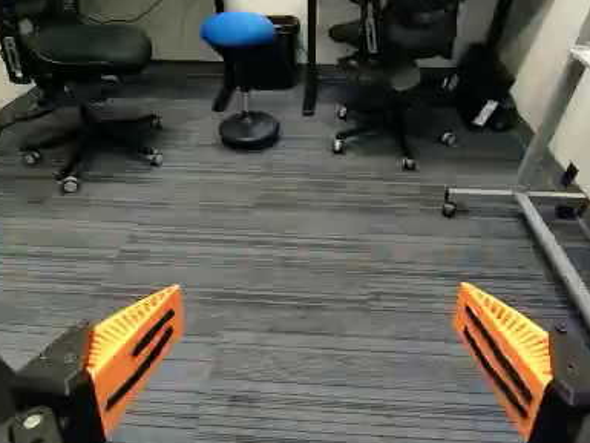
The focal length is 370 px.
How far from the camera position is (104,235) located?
146.6 centimetres

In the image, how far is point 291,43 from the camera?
2359 mm

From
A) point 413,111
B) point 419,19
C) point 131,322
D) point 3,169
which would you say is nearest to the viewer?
point 131,322

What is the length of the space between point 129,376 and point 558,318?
1364 mm

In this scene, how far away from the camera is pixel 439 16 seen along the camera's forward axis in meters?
1.49

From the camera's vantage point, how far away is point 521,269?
4.211 ft

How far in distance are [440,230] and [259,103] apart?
1.48 meters

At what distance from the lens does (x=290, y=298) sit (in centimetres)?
122.1

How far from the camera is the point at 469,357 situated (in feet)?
3.43

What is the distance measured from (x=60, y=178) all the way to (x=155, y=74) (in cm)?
142.8

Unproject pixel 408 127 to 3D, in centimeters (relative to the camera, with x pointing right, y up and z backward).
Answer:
(66.0, 54.9, -208.8)

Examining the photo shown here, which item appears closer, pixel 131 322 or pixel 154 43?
pixel 131 322

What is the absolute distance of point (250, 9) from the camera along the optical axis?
7.802ft

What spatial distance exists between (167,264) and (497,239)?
4.127 ft

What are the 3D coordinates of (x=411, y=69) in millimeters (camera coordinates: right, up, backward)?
(568, 745, -1738)

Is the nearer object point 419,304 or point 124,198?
point 419,304

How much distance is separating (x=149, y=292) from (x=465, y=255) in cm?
113.6

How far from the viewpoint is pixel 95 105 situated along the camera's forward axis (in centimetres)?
234.5

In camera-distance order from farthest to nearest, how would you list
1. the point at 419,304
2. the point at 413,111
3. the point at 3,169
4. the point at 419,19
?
1. the point at 413,111
2. the point at 3,169
3. the point at 419,19
4. the point at 419,304

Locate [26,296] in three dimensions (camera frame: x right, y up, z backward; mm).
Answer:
(-894, -249, -1251)

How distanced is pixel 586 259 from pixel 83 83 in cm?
211.0

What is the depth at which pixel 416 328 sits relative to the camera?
1.12m

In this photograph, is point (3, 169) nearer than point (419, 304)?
No
